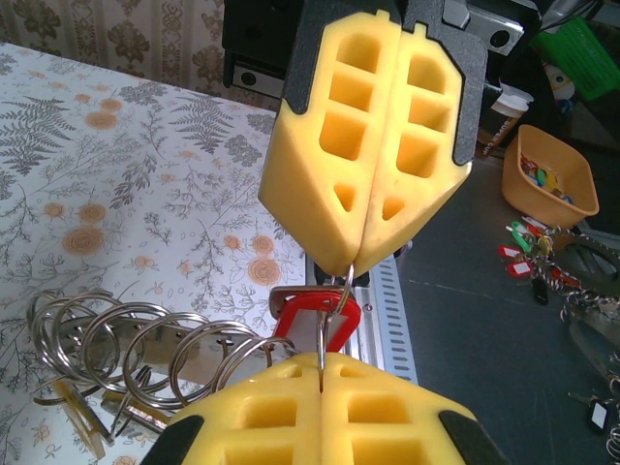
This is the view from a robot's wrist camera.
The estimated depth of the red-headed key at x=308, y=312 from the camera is 10.6 cm.
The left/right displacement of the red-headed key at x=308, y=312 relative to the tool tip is 0.3 cm to the left.
